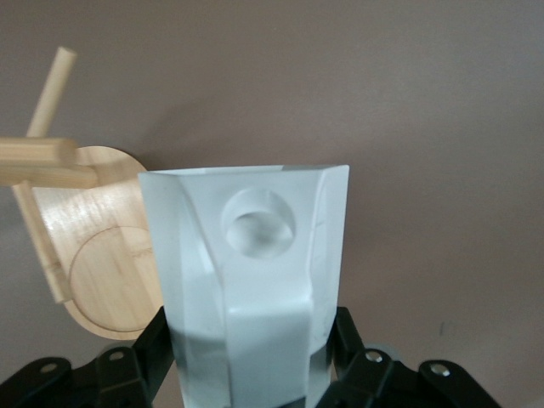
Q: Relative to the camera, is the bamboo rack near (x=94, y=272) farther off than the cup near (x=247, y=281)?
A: Yep.
